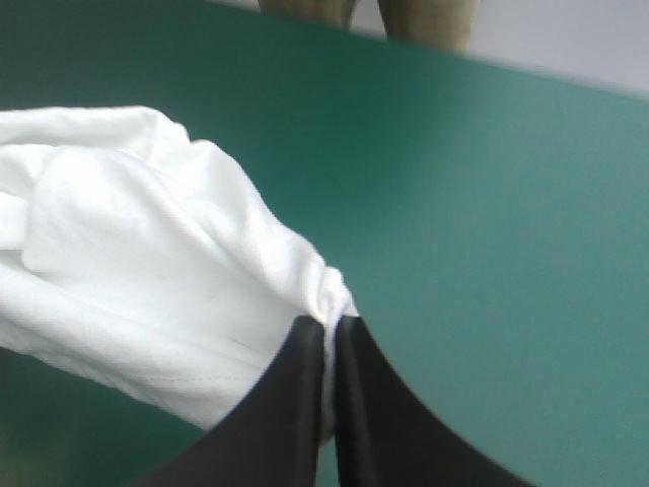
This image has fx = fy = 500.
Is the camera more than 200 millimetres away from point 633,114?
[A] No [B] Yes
B
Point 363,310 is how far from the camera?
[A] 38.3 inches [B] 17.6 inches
B
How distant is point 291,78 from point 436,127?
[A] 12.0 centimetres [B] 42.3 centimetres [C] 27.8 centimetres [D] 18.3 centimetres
D
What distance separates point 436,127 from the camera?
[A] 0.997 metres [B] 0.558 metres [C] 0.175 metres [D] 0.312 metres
B
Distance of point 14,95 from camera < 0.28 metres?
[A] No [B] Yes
A
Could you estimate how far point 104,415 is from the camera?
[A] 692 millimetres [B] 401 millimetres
B
